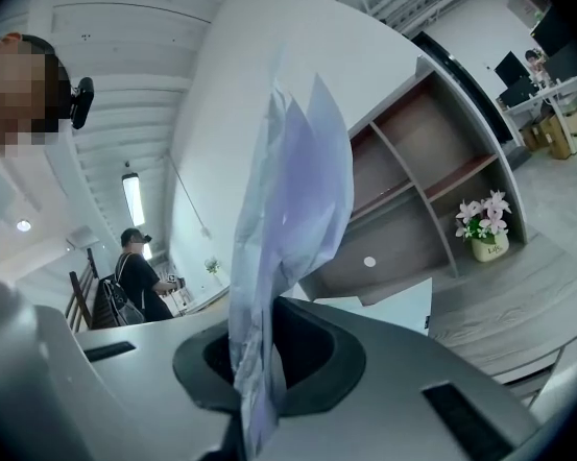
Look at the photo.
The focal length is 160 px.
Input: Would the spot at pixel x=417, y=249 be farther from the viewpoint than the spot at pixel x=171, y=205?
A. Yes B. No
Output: B
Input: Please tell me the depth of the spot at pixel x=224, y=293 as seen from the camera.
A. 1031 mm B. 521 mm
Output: A
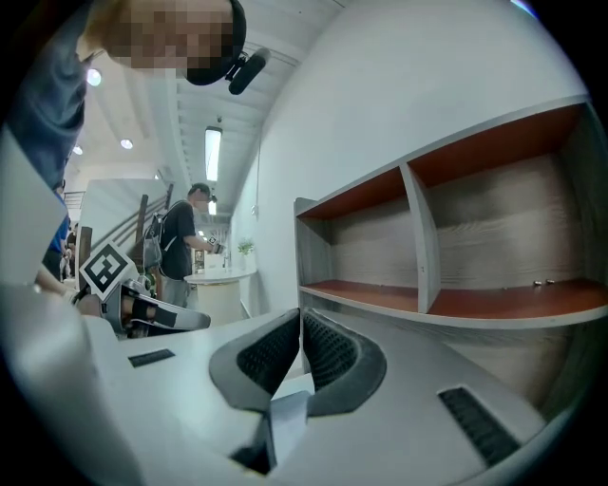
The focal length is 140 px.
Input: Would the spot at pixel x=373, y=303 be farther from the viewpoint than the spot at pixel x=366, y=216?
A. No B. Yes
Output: A
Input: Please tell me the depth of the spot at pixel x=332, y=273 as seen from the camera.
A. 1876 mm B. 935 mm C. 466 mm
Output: C
